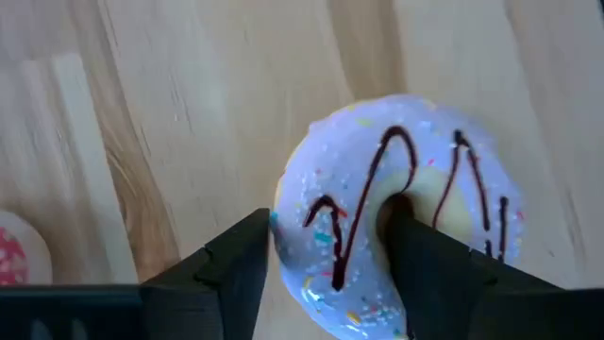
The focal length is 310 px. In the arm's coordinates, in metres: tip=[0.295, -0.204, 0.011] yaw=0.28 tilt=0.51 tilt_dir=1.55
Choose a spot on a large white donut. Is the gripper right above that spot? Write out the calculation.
Large white donut: at (406, 179)
Where the gripper would land: (332, 226)
Offset right in the picture ≈ 0.020 m
Offset up in the picture ≈ 0.015 m
Picture right, in the arm's axes = (cos(yaw), sin(yaw)) = (cos(0.28), sin(0.28)) = (0.961, 0.276)
Picture up, in the arm's axes = (-sin(yaw), cos(yaw)) = (-0.276, 0.961)
Move = offset right * picture right + offset up * picture up = 0.020 * (0.961, 0.276) + 0.015 * (-0.276, 0.961) = (0.015, 0.020) m
Target = tip + move = (0.295, -0.204) + (0.015, 0.020) = (0.310, -0.184) m
Length of the move = sqrt(0.015^2 + 0.020^2) = 0.025 m
Lined up (within 0.02 m)? 0.025 >= 0.02, so no
